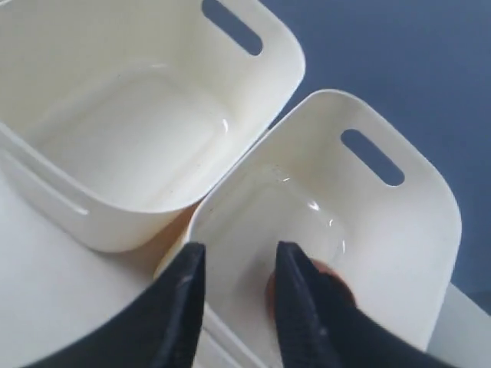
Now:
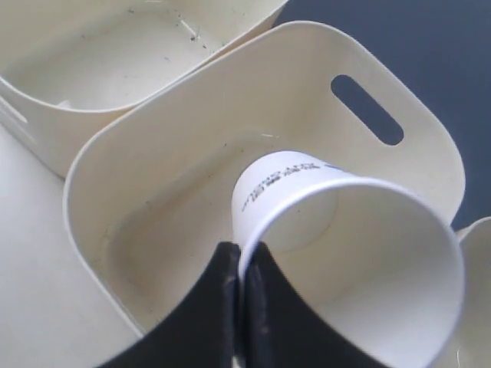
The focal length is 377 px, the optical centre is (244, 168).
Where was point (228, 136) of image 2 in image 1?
[121, 64]
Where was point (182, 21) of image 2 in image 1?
out of view
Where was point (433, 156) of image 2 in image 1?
[286, 54]
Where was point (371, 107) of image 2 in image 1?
[241, 27]
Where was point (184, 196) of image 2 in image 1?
[83, 116]
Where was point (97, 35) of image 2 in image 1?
out of view
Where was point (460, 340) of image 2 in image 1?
[332, 217]
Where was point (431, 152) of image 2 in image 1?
[284, 51]
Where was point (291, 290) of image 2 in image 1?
on the gripper
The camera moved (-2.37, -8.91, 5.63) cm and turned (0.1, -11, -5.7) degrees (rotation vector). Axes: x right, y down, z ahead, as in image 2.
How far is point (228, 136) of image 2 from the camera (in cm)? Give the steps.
Match in image 1: (121, 64)
Lens distortion: small
With the camera's turn undone = (121, 64) rotated by (-0.1, 11, 5.7) degrees = (207, 61)
Disparity in y = 61 − 136 = -75 px
Pixels from centre = 61 − 168 = -107 px
Depth = (focal length × move down − pixels from centre × move ahead) / disparity = (377 × (-8.91) − (-107) × 5.63) / (-75) = (-3359.07 − (-602.41)) / (-75) = -2756.66 / (-75) = 36.8 cm
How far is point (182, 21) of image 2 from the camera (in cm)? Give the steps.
Match in image 1: out of view, so can't triangulate
Estimated depth ≈ 43.0 cm
